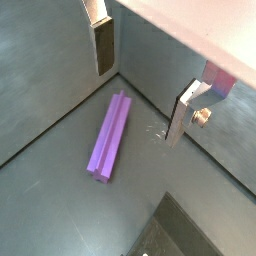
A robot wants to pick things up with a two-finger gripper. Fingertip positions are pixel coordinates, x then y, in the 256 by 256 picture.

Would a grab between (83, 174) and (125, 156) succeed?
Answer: No

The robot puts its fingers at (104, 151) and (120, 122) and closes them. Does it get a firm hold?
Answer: No

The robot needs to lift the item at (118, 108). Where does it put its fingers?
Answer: [[98, 131], [127, 141]]

